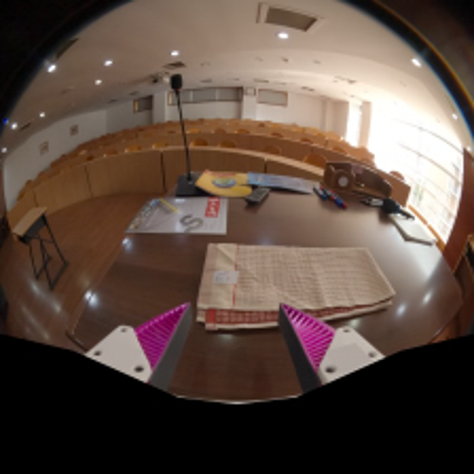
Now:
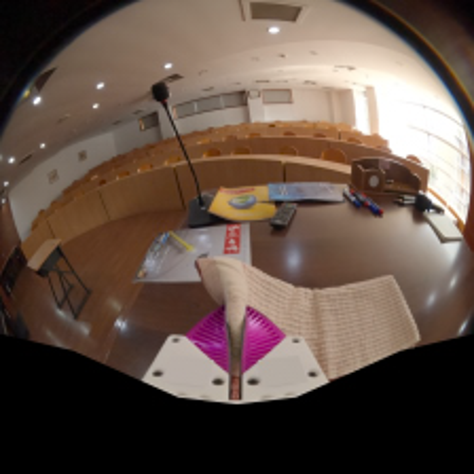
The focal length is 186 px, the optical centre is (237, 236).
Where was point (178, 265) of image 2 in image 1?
[165, 222]
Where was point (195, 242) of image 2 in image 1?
[181, 206]
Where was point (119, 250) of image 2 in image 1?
[98, 226]
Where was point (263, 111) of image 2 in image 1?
[256, 109]
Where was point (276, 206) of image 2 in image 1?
[252, 189]
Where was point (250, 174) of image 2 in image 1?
[233, 167]
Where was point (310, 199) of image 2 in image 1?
[282, 187]
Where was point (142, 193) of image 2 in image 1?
[127, 173]
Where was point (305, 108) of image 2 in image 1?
[298, 113]
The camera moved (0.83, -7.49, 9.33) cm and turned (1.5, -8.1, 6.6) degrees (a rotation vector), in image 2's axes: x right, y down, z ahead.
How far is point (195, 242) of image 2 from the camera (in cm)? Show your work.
Match in image 1: (181, 206)
Lens distortion: small
Corrected for the turn = (181, 206) rotated by (-1.5, 8.1, -6.6) degrees = (206, 217)
Parallax in y = 217 - 242 = -25 px
Pixels from centre = 217 - 236 = -19 px
Depth = (focal length * move down - pixels from centre * move ahead) / parallax = (186 * (-7.49) - (-19) * 9.33) / (-25) = (-1393.14 - (-177.27)) / (-25) = -1215.87 / (-25) = 48.6 cm
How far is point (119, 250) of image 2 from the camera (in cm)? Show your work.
Match in image 1: (98, 226)
Lens distortion: too large to triangulate
Depth ~ 217.0 cm
